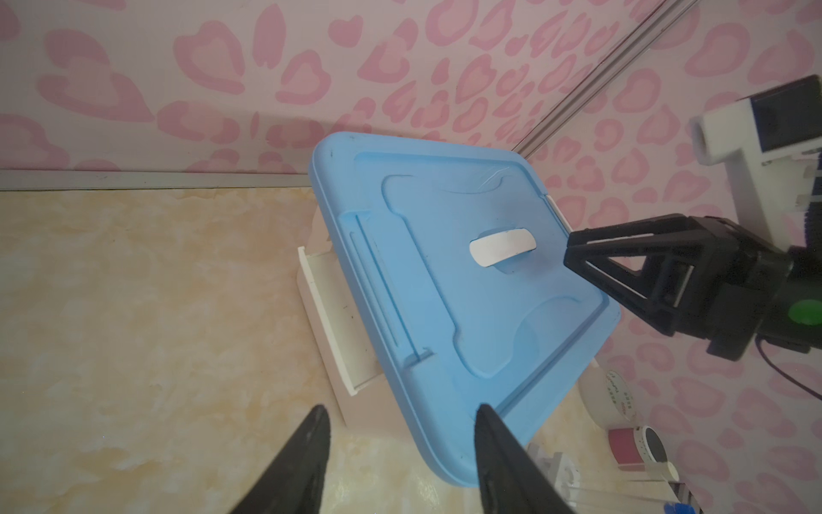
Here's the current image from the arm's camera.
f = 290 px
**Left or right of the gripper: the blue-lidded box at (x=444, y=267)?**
Right

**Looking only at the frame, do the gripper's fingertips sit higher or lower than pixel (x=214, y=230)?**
Lower

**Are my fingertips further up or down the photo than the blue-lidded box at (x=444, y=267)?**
Down

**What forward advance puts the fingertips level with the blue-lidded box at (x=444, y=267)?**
13.0 cm

